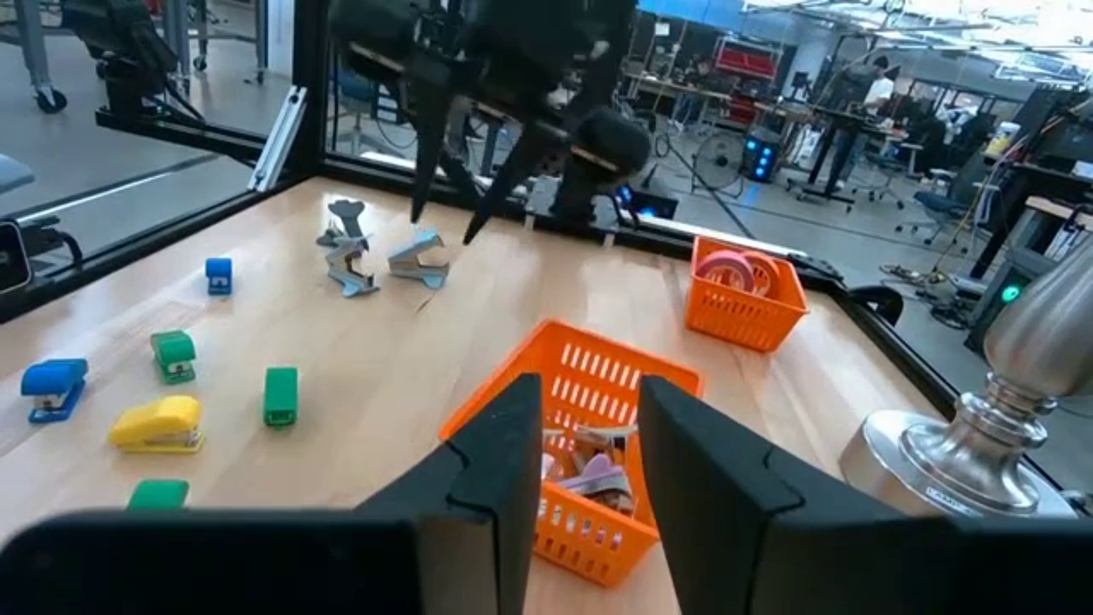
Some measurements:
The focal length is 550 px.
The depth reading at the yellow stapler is 270mm.
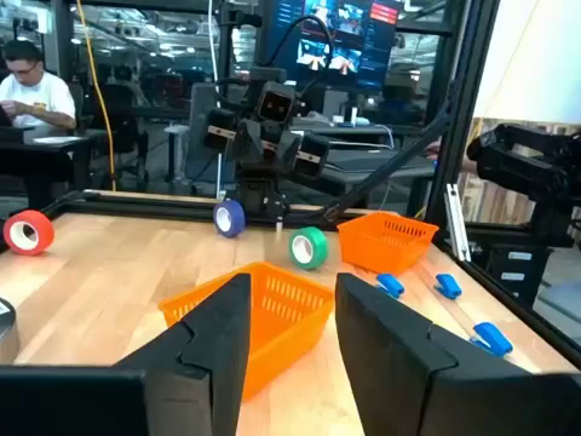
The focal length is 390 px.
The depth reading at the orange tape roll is 559mm.
